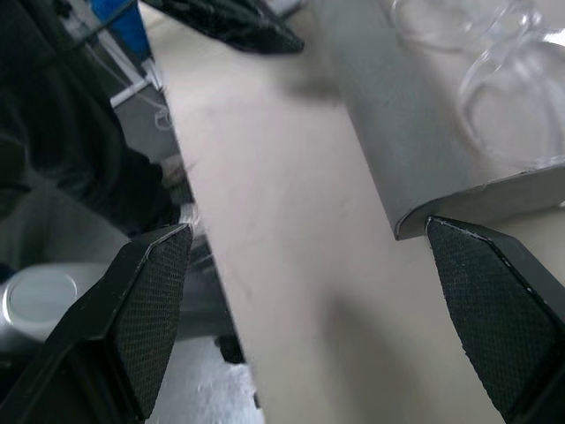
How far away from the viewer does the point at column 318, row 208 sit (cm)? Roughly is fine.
15 centimeters

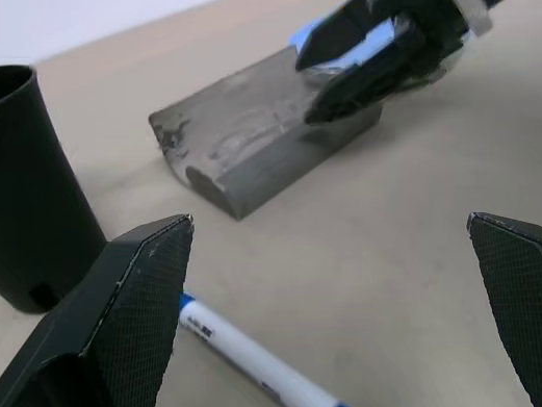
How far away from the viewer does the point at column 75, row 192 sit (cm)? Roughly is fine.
22 centimeters

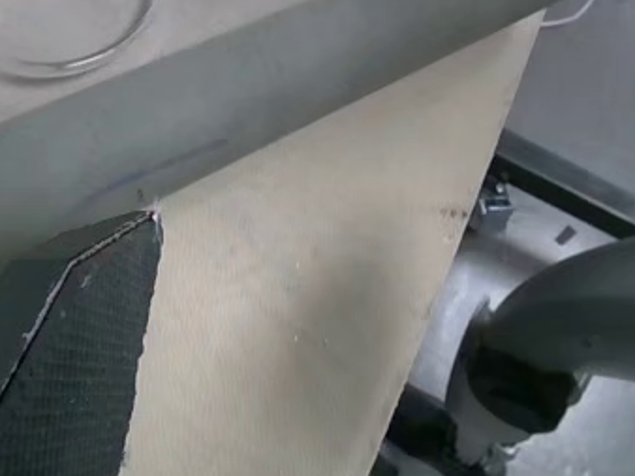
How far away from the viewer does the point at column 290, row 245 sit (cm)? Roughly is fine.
15 centimeters

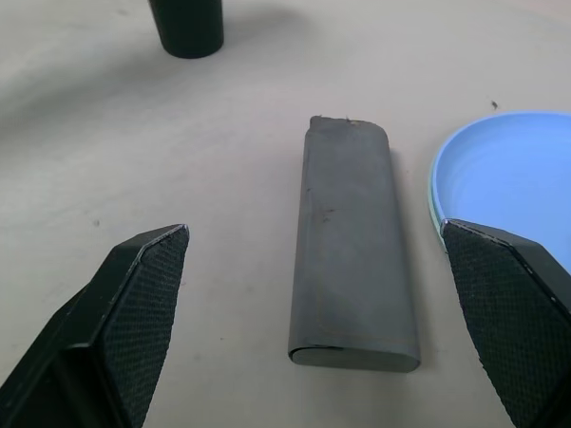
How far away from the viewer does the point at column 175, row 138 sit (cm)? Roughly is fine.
30 centimeters

